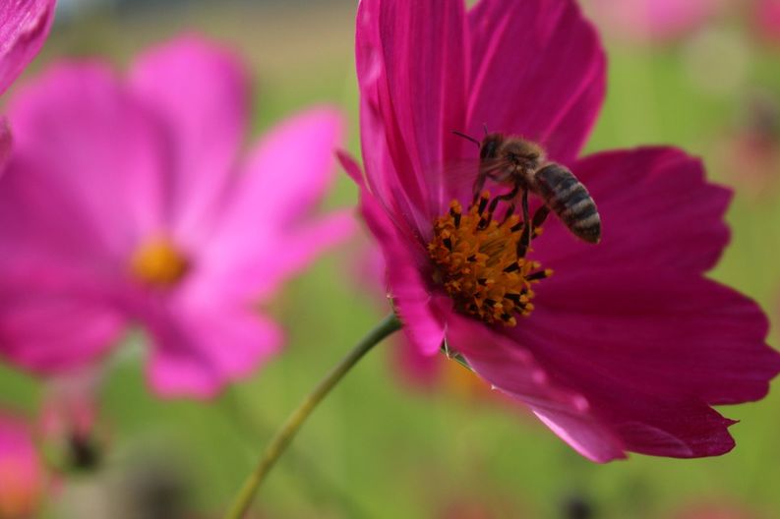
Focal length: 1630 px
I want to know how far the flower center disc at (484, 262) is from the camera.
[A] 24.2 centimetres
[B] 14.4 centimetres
[B]
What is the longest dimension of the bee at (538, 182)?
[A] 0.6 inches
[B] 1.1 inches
[A]
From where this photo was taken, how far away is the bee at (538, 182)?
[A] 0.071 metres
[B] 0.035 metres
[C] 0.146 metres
[C]
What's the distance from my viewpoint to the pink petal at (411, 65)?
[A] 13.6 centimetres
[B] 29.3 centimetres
[A]
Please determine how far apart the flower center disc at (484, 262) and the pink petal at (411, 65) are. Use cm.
2.0 centimetres
